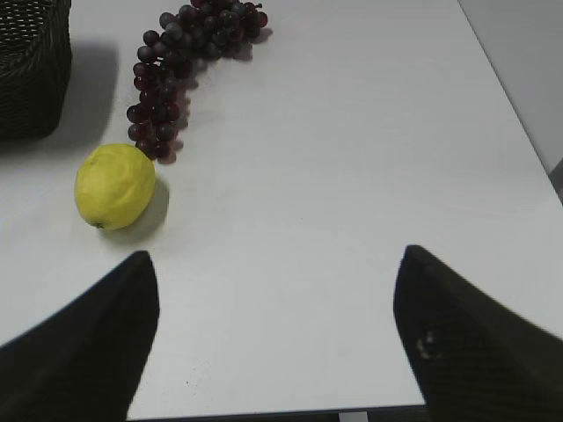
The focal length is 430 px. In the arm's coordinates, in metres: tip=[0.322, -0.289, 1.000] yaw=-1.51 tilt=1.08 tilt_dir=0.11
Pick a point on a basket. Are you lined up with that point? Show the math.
Basket: at (31, 79)
Where the gripper would land if lowered straight down: below the picture
Offset right in the picture: about -0.221 m
Offset up in the picture: about 0.260 m
Picture right, in the arm's axes = (cos(yaw), sin(yaw)) = (cos(-1.51), sin(-1.51)) = (0.061, -0.998)
Picture up, in the arm's axes = (-sin(yaw), cos(yaw)) = (0.998, 0.061)
Move = offset right * picture right + offset up * picture up = -0.221 * (0.061, -0.998) + 0.260 * (0.998, 0.061) = (0.246, 0.236) m
New position = tip + move = (0.322, -0.289) + (0.246, 0.236) = (0.568, -0.053) m
Distance to move = sqrt(0.246^2 + 0.236^2) = 0.341 m
Lined up (within 0.02 m)? 0.341 >= 0.02, so no
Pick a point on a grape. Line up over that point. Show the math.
Grape: at (171, 74)
Where the gripper would land if lowered straight down: below the picture
Offset right in the picture: about -0.127 m
Offset up in the picture: about 0.343 m
Picture right, in the arm's axes = (cos(yaw), sin(yaw)) = (cos(-1.51), sin(-1.51)) = (0.061, -0.998)
Picture up, in the arm's axes = (-sin(yaw), cos(yaw)) = (0.998, 0.061)
Move = offset right * picture right + offset up * picture up = -0.127 * (0.061, -0.998) + 0.343 * (0.998, 0.061) = (0.335, 0.148) m
New position = tip + move = (0.322, -0.289) + (0.335, 0.148) = (0.657, -0.141) m
Distance to move = sqrt(0.335^2 + 0.148^2) = 0.366 m
Lined up already (within 0.02 m)? 0.366 >= 0.02, so no
